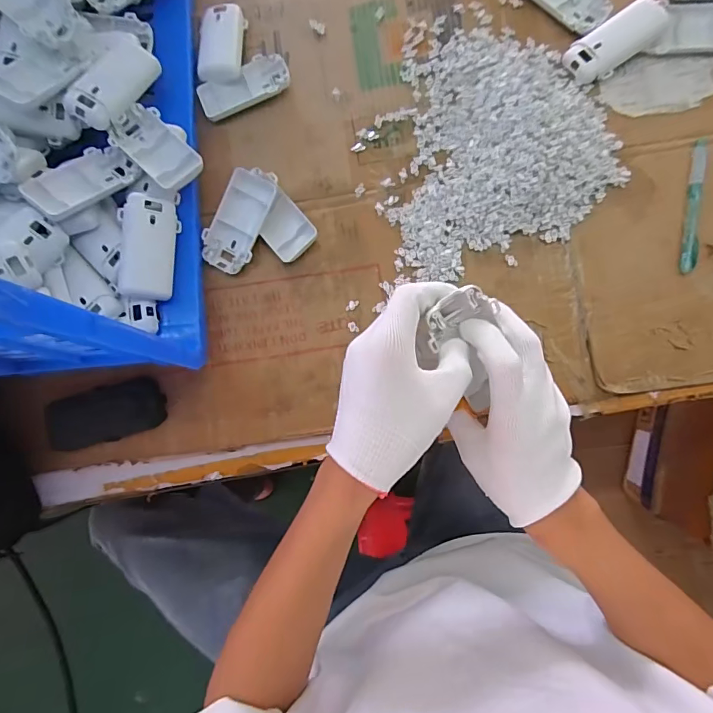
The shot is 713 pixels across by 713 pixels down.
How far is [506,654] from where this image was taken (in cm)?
32.3

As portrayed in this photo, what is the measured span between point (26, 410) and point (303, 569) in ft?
1.066

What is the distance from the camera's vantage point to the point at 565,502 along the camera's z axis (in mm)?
306

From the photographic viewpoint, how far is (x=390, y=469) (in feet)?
0.891

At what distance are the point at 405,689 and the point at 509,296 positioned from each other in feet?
1.090

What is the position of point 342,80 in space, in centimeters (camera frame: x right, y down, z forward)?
(-1.4, -28.5, 45.9)

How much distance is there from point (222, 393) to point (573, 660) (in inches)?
14.02

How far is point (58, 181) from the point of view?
0.386m

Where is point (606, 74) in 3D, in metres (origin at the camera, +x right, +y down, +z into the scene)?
(0.241, -0.272, 0.429)

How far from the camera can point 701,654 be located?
1.014 ft

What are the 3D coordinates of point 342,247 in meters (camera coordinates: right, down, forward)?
(-0.014, -0.109, 0.443)

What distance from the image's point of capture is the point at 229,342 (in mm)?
441

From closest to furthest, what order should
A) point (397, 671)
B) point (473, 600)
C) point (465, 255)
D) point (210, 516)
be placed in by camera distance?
point (397, 671)
point (473, 600)
point (465, 255)
point (210, 516)

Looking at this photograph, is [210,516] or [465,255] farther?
[210,516]

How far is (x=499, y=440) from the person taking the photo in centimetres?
29.4

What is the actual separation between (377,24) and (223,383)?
0.404 metres

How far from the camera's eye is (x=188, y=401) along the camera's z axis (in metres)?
0.440

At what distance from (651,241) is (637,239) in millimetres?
14

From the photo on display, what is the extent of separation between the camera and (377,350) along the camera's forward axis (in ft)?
0.923

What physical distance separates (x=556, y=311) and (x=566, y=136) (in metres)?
0.161

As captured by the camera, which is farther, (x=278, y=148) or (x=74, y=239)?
(x=278, y=148)

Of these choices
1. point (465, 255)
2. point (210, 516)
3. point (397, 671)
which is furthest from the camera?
point (210, 516)

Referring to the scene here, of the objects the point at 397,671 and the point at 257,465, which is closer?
the point at 397,671
